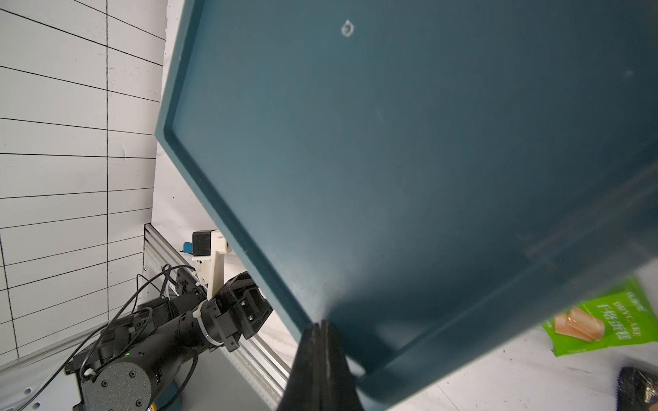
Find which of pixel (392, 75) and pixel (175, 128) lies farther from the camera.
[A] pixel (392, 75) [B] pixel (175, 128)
B
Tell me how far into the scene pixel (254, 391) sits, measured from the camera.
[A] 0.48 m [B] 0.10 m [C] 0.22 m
A
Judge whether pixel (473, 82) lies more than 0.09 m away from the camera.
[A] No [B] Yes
A
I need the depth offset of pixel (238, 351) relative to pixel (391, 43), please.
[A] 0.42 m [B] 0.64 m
A
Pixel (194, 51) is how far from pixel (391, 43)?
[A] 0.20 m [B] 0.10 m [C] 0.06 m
B
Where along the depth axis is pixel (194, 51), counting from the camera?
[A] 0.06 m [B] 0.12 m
B
